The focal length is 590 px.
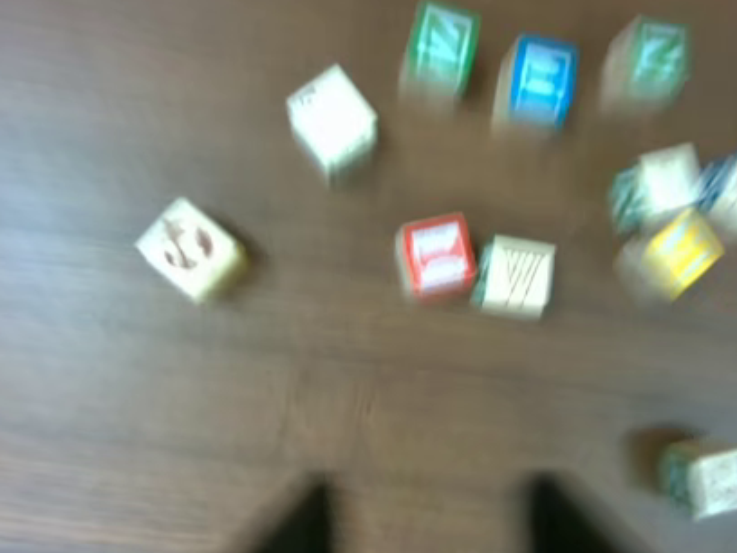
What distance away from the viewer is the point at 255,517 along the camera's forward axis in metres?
0.293

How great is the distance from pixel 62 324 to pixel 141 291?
0.038 meters

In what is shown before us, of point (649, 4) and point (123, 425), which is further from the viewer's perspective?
point (649, 4)

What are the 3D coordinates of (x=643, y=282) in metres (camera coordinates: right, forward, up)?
(0.157, 0.318, -0.003)

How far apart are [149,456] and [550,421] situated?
0.203 metres

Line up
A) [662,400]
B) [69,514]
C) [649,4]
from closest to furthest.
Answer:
1. [69,514]
2. [662,400]
3. [649,4]

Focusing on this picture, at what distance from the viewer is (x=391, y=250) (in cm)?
31.1

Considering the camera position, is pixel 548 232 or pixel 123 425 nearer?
pixel 123 425

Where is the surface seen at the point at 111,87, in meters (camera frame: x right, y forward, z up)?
(-0.126, 0.310, 0.094)

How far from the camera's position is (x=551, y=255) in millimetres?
289

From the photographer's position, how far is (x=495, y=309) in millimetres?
311

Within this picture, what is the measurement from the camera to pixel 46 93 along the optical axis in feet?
1.010

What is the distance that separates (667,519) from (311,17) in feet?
1.106

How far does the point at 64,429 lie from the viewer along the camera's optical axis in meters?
0.292

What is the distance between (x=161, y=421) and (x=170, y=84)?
0.552 feet

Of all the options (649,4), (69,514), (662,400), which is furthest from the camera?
(649,4)

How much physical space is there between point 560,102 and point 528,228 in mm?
68

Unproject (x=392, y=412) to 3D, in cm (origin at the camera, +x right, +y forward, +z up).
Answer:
(1.3, 30.2, -7.0)

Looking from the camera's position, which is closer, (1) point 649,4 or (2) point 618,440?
(2) point 618,440

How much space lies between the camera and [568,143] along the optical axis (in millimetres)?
323

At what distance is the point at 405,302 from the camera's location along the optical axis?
1.012 feet

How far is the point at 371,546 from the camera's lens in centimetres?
29.5

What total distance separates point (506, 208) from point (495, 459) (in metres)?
0.135
